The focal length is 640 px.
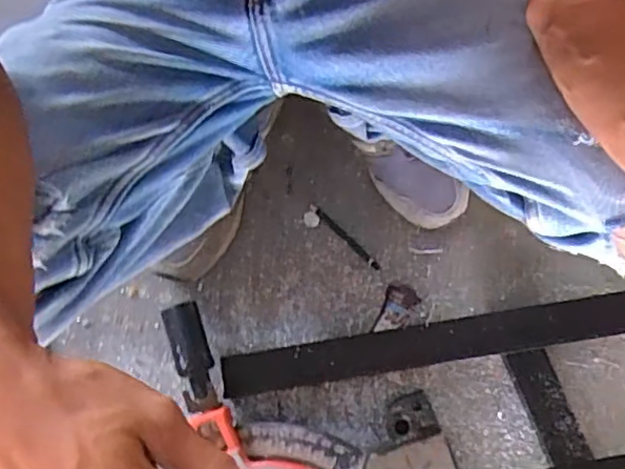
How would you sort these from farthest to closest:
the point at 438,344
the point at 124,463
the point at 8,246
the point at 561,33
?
the point at 438,344, the point at 561,33, the point at 8,246, the point at 124,463

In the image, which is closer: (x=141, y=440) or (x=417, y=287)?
(x=141, y=440)

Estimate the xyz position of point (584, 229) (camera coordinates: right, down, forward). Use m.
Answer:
(0.188, -0.003, 0.434)

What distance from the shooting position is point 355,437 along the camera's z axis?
69.0cm

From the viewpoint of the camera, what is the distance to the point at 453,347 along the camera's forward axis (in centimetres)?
67.6

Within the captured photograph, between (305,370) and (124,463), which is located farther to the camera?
(305,370)

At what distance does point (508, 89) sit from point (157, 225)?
0.953ft

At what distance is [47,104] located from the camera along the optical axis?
0.420m

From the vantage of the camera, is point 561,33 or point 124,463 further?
point 561,33

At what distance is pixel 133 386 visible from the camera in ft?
0.936

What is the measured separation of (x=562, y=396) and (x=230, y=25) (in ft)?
1.651

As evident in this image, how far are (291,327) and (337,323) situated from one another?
52mm

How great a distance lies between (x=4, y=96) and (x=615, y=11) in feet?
1.187

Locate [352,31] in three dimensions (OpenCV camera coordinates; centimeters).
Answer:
(3.1, -15.6, 49.1)

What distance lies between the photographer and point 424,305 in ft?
2.359

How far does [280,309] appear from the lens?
72.0 cm

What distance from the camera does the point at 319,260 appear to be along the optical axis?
2.398ft

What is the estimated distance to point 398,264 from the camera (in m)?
0.727

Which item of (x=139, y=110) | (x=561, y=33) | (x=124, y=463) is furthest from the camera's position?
(x=139, y=110)

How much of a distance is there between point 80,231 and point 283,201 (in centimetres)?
35.9

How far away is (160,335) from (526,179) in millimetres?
453

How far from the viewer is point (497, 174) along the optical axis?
17.88 inches

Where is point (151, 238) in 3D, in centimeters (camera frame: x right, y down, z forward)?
(-12.9, 0.3, 52.0)
